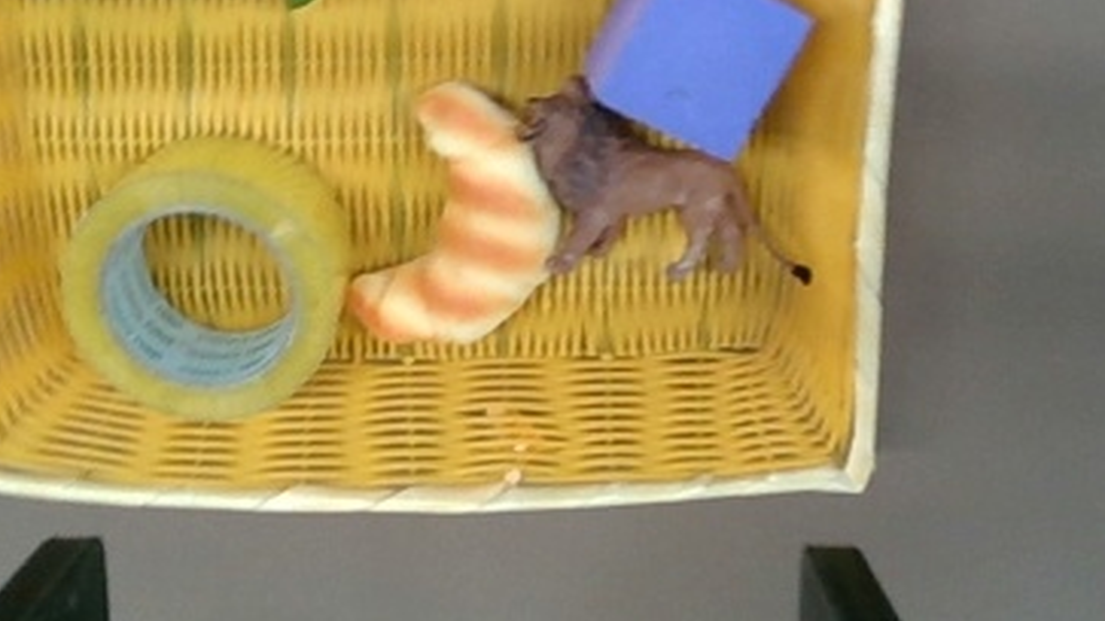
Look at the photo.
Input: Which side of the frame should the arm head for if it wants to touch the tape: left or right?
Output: left
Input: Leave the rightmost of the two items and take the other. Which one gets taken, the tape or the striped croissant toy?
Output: the tape
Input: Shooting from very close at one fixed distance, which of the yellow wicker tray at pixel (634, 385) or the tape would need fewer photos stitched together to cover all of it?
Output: the tape
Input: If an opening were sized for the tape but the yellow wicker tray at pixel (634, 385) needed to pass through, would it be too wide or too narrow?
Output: too narrow
